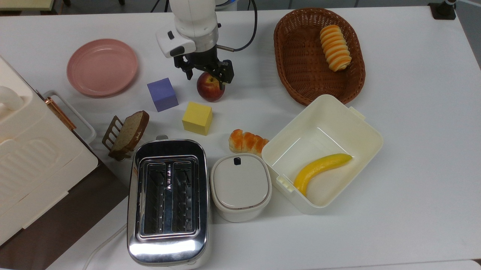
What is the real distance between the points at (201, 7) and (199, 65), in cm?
17.0
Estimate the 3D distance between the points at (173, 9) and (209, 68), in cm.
19.4
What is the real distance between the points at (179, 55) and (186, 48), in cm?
11.6
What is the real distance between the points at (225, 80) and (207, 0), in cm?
24.4
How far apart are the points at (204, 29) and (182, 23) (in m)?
0.046
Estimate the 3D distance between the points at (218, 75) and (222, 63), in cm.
4.2
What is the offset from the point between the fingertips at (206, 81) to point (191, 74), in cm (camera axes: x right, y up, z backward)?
-4.0, 1.9, 0.0
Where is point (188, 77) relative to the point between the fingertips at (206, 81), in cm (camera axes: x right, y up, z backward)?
-4.7, 1.1, 0.8
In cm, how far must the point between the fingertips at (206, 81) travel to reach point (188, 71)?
5.4
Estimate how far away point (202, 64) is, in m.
0.764
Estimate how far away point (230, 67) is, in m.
0.800
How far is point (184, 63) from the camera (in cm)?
85.2
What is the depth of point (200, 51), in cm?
73.3
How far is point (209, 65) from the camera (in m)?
0.796
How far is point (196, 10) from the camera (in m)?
0.614
